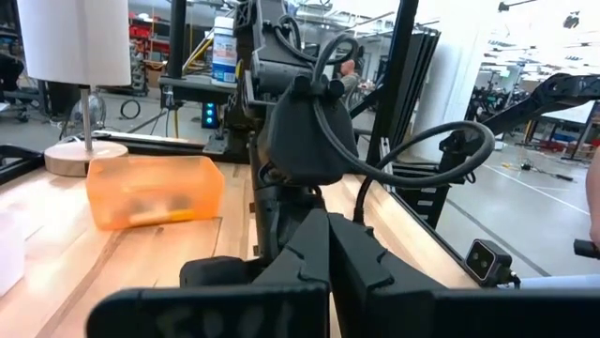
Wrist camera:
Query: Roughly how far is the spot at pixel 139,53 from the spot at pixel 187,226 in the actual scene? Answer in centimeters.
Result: 395.2 centimeters.
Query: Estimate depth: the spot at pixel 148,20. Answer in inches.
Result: 139.3 inches.
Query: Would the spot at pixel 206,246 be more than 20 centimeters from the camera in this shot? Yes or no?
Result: Yes.
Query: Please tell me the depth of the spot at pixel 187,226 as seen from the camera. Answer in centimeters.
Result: 44.2 centimeters.
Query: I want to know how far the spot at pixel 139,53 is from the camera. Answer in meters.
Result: 3.623 meters.
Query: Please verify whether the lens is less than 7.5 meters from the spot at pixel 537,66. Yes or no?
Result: Yes.
